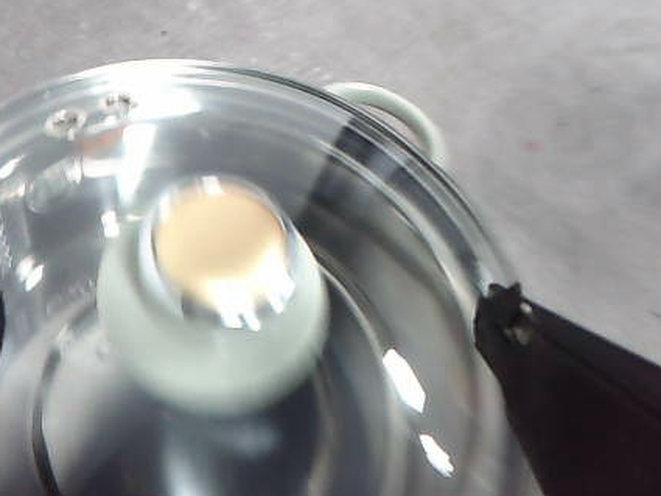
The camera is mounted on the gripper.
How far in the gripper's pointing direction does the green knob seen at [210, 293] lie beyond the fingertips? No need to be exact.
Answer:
2 in
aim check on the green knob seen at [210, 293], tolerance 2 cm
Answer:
No
